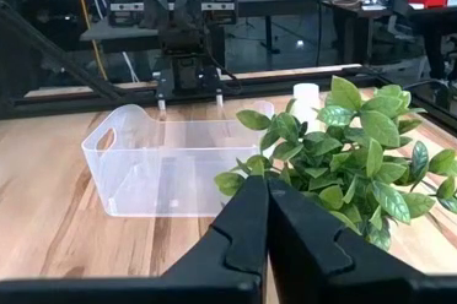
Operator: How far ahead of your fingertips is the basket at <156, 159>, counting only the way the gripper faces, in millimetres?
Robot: 274 mm.
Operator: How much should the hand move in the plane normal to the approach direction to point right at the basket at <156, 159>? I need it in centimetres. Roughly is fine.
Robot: Left: 9 cm / down: 12 cm.
